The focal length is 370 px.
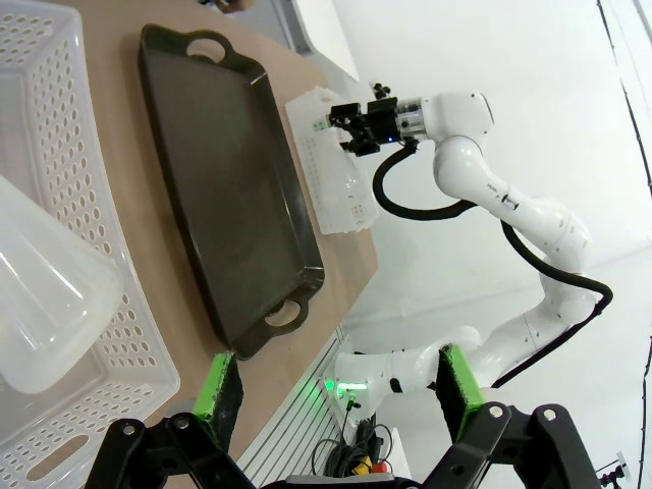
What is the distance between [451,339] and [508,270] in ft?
2.928

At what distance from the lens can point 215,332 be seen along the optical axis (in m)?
0.384

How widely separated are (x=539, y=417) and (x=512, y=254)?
1735 mm

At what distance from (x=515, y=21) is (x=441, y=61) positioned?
40.7 cm

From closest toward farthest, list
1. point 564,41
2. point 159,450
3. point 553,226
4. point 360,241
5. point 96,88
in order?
1. point 159,450
2. point 96,88
3. point 553,226
4. point 360,241
5. point 564,41

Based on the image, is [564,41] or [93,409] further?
[564,41]

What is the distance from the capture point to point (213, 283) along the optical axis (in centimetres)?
39.8

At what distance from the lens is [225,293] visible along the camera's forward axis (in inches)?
16.28

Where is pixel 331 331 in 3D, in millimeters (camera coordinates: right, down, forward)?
(11, 153, 672)

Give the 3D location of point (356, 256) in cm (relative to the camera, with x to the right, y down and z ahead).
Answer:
(7.3, 1.7, 89.2)

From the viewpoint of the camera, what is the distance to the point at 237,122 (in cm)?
50.4

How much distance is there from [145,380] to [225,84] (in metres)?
0.422

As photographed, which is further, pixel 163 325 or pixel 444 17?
pixel 444 17

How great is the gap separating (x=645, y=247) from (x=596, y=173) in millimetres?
472

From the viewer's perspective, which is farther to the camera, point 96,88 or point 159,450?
point 96,88

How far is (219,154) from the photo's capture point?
1.475 feet

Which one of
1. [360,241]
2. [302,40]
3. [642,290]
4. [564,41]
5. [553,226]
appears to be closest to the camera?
[553,226]

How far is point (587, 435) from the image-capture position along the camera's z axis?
1.524 meters

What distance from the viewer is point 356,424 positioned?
1.029 metres

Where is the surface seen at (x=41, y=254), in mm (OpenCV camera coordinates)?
(-150, 3, 154)

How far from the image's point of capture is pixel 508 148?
1449mm

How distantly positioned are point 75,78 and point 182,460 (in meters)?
0.244

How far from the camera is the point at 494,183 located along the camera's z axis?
0.571 metres
